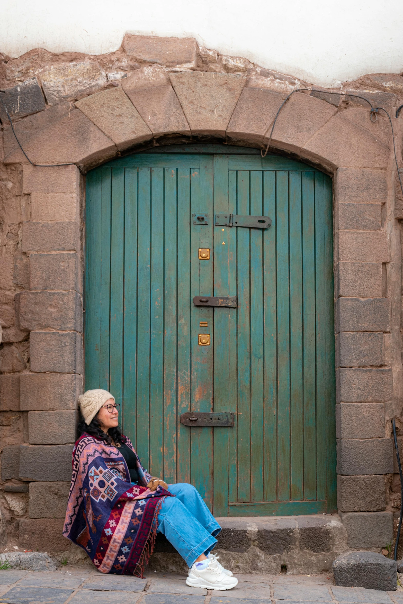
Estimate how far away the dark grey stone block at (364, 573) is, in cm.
324.6
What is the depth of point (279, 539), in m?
3.635
